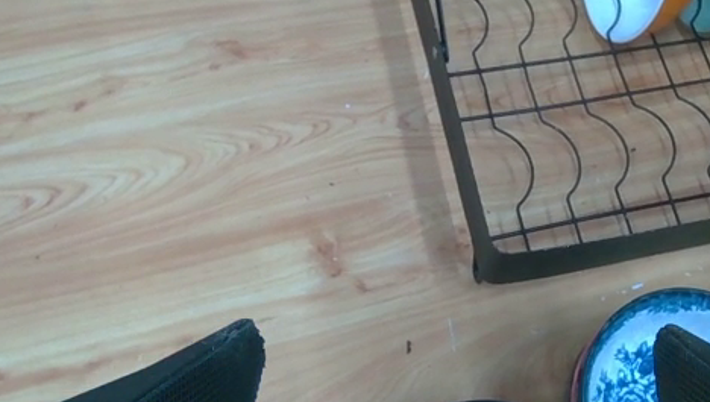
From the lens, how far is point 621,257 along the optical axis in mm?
396

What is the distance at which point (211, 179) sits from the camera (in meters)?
0.471

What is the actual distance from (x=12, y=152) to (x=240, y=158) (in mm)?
152

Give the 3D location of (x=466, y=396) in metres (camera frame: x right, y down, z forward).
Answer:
(0.070, 0.122, 0.396)

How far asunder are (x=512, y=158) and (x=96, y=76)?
305mm

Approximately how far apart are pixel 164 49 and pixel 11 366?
0.796ft

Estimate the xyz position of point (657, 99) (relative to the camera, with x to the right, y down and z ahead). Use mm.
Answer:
(232, -79, 481)

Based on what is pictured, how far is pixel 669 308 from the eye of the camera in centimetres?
32.2

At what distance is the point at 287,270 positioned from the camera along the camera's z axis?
43.9cm

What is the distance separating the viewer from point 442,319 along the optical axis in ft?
1.372

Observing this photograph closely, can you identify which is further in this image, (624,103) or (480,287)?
(624,103)

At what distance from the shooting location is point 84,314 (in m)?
0.434

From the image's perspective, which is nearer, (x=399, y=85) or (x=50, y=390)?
(x=50, y=390)

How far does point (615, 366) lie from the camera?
1.109ft

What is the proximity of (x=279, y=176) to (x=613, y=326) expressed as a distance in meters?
0.251

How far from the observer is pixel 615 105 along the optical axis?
48.1cm

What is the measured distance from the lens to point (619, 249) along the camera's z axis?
0.382 m

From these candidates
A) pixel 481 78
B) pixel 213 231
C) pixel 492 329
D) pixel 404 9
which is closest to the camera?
pixel 492 329

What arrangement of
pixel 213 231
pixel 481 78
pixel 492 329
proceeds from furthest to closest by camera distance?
pixel 481 78, pixel 213 231, pixel 492 329

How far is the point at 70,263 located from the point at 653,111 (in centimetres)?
42.2

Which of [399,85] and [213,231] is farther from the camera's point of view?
[399,85]

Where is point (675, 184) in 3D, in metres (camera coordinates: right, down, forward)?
(0.233, -0.013, 0.449)

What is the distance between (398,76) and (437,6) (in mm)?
58
